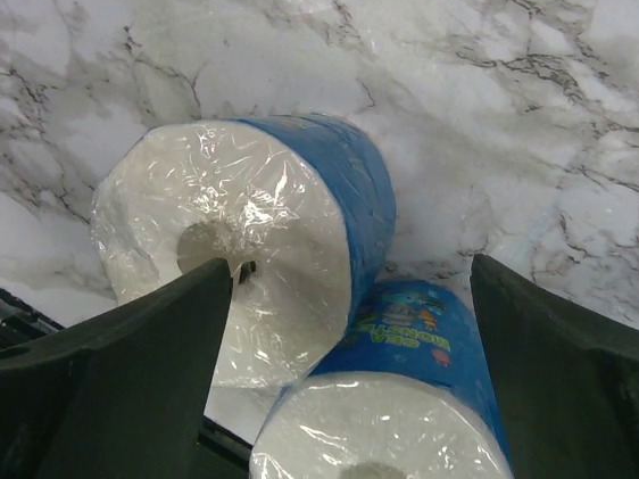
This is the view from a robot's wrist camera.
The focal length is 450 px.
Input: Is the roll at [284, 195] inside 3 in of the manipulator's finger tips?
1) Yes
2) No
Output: 1) Yes
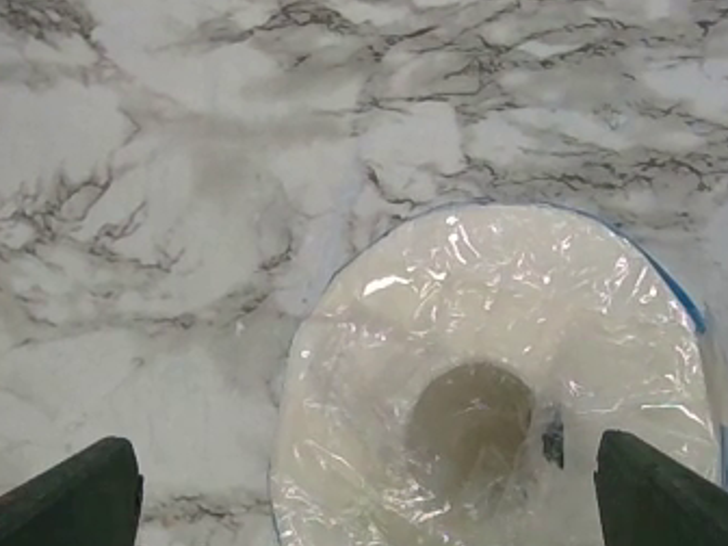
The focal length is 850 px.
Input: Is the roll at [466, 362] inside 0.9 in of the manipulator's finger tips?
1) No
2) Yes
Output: 1) No
